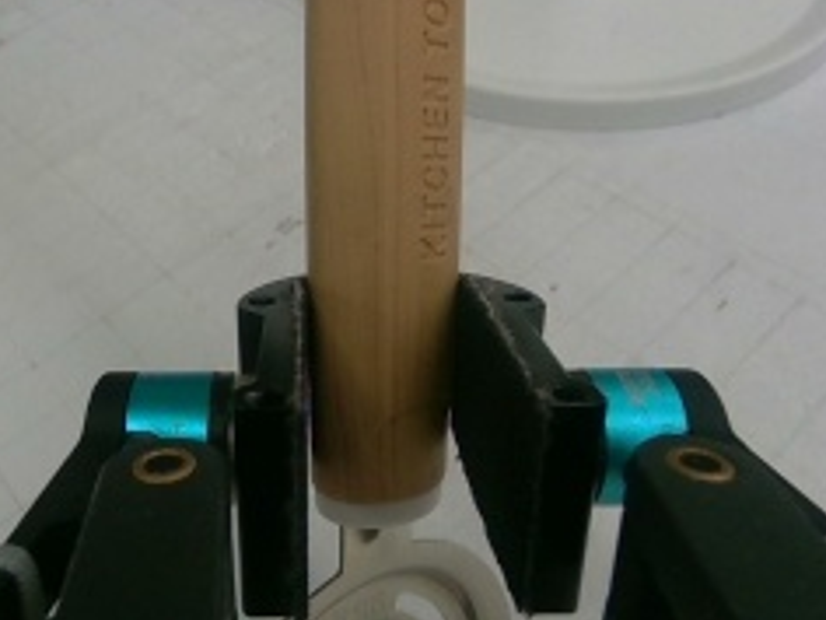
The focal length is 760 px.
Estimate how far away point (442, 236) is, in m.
0.098
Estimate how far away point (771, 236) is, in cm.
22.0
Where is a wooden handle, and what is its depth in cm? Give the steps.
Position in the image: (383, 5)
Endpoints: (311, 199), (458, 202)
Span in pixels = √((458 − 311)² + (202 − 199)²) = 147 px
True span ≈ 1.9 cm
Distance = focal length × true span ÷ span in pixels = 760 × 1.9 ÷ 147 = 9.8 cm
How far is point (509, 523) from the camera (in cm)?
8.1
